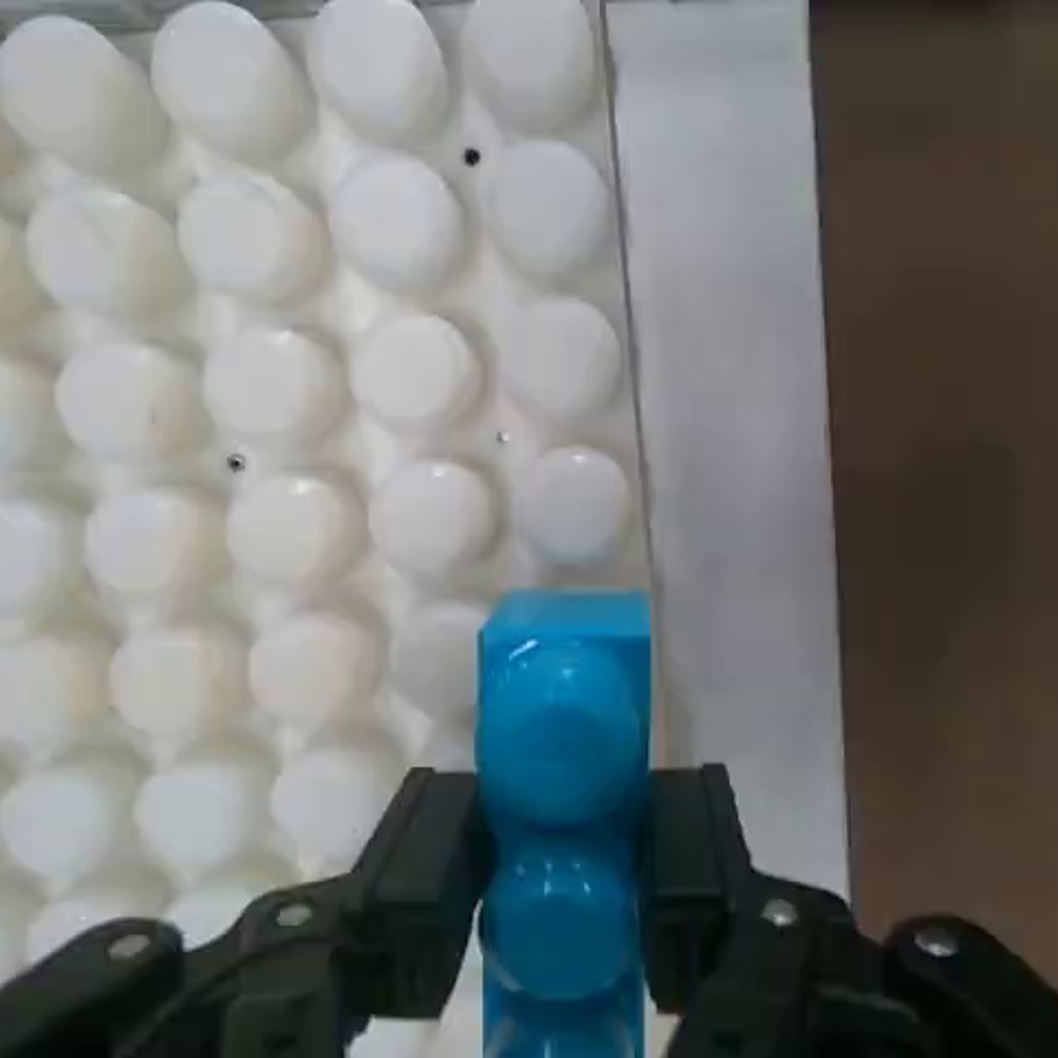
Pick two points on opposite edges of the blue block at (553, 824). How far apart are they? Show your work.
True size ≈ 2.1 cm
Endpoints: (490, 823), (633, 826)
Apparent size = sqrt((633 - 490)^2 + (826 - 823)^2) = 143 px
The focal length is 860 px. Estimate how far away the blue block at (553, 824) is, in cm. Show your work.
Depth = focal length * true size / apparent size = 860 * 2.1 / 143 = 12.6 cm
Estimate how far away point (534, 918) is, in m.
0.12
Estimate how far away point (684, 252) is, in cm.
19.9
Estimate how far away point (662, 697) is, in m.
0.22
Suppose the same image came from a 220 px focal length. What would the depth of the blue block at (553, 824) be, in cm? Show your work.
Depth = focal length * true size / apparent size = 220 * 2.1 / 143 = 3.2 cm
